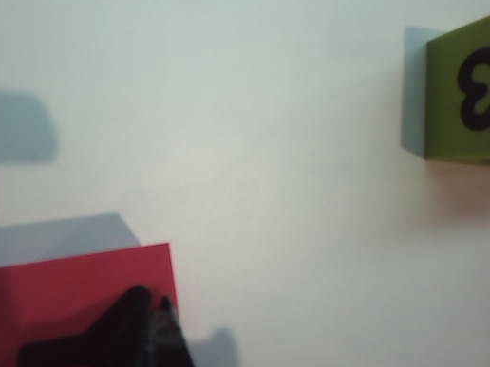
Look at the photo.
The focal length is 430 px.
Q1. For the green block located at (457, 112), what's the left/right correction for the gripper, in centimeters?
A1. 11.0 cm to the right

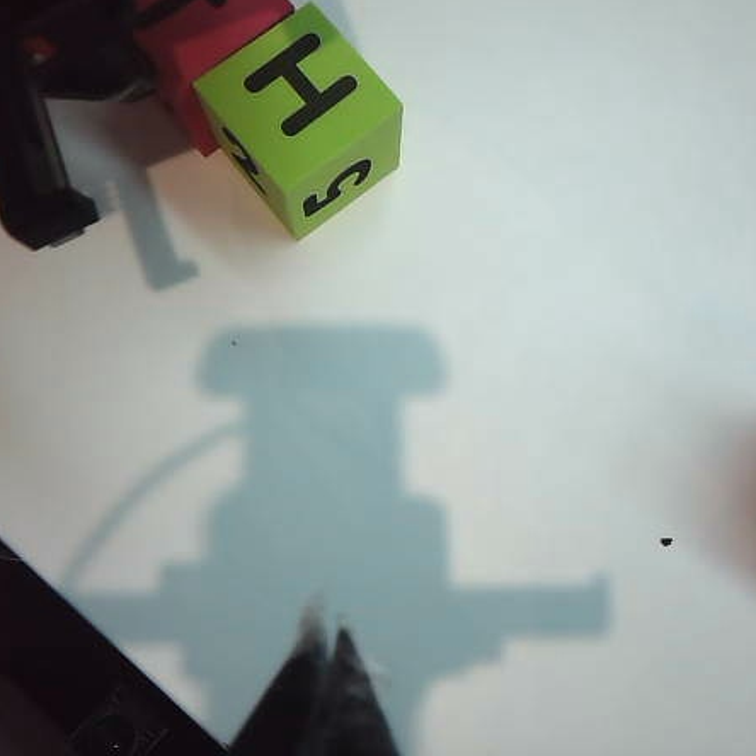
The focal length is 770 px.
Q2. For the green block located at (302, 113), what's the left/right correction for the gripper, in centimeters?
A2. 2.9 cm to the left

